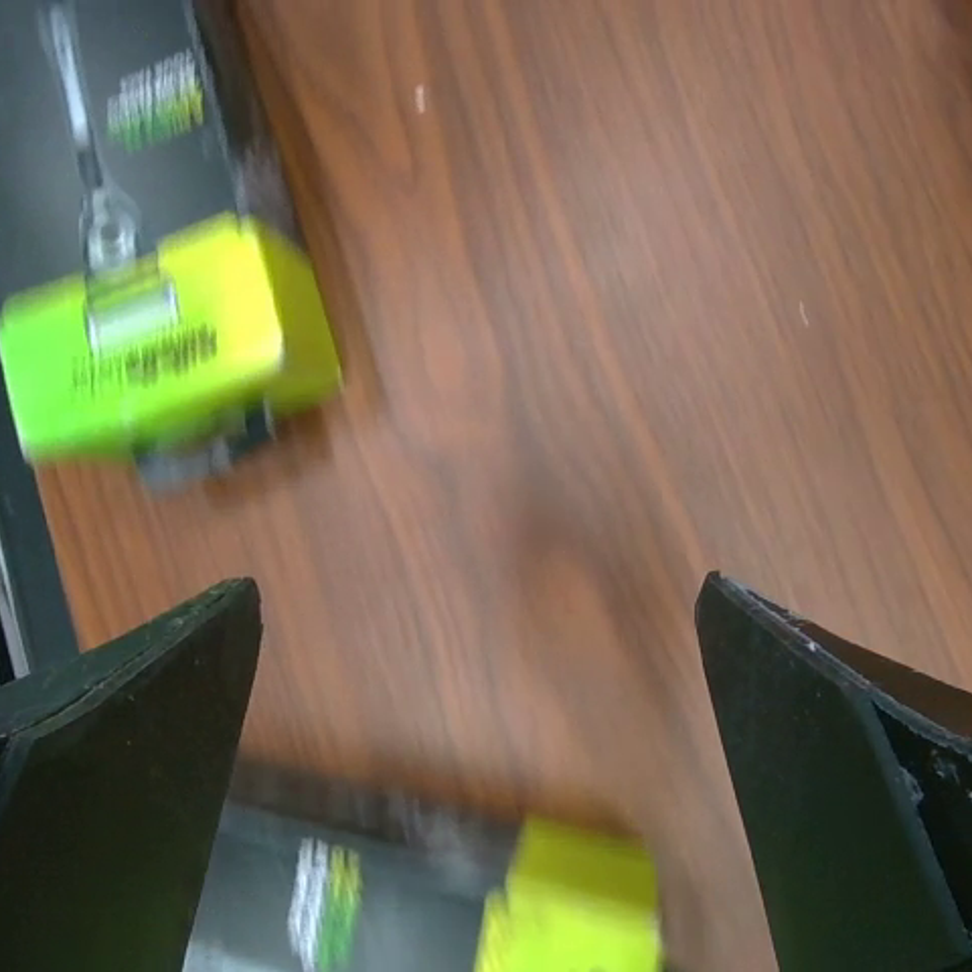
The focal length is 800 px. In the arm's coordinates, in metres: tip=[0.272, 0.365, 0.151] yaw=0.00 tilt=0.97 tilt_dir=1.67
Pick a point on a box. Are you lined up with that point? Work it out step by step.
Box: pixel (154, 312)
Going straight down, the gripper lands at: (533, 582)
Gap right in the image ≈ -0.117 m
Gap up in the image ≈ 0.085 m
Image right, in the arm's axes = (cos(yaw), sin(yaw)) = (cos(0.00), sin(0.00)) = (1.000, 0.000)
Image up, in the arm's axes = (-sin(yaw), cos(yaw)) = (0.000, 1.000)
Move = gap right × image right + gap up × image up = -0.117 × (1.000, 0.000) + 0.085 × (0.000, 1.000) = (-0.117, 0.085) m
Goal = tip + move = (0.272, 0.365) + (-0.117, 0.085) = (0.155, 0.450) m
Length of the move = √((-0.117)² + 0.085²) = 0.145 m
Lined up (within 0.02 m)? 0.145 ≥ 0.02, so no
